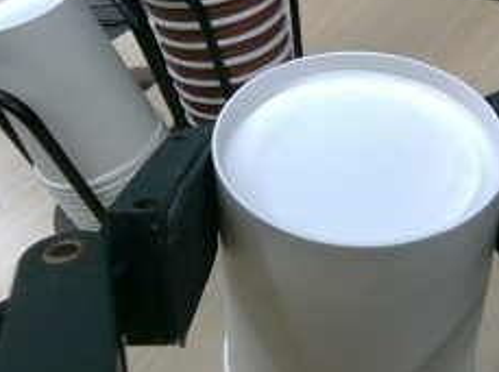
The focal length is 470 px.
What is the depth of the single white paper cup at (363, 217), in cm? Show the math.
Actual size ≈ 4.8 cm
Opposite edges: (221, 217), (497, 217)
Size in the image = 497 − 221 = 276 px
Depth = focal length × actual size / size in the image = 470 × 4.8 / 276 = 8.2 cm
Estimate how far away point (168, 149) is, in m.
0.089
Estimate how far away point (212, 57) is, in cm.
27.6
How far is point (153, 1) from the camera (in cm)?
27.0
